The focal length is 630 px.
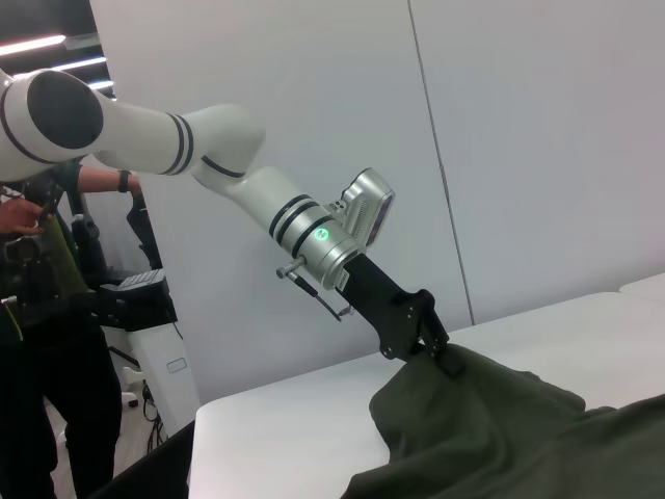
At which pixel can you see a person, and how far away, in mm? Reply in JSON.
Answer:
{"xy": [42, 311], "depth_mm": 1538}

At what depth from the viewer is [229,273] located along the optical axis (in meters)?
0.842

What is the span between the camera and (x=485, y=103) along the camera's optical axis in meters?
0.868

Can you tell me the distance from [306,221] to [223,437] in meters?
0.265

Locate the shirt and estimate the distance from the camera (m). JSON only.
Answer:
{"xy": [499, 426], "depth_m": 0.531}

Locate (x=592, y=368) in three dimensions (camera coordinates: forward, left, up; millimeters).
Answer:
(637, -255, -117)

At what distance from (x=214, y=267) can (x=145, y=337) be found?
105.0 cm

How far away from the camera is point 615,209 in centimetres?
91.9

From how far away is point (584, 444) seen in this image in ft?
1.585

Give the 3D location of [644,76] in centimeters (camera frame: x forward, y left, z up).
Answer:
(90.5, -43.5, 25.0)

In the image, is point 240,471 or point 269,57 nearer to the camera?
point 240,471

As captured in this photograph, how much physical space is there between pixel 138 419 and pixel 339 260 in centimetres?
243.8

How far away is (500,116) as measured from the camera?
0.874 metres

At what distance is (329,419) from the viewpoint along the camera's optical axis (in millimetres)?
676

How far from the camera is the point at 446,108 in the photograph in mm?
859

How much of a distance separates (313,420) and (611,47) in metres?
0.657

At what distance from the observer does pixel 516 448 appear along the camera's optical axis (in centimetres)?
50.2

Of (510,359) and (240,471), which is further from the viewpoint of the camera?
(510,359)

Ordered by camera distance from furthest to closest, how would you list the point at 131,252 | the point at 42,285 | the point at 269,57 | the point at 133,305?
the point at 131,252 → the point at 133,305 → the point at 42,285 → the point at 269,57
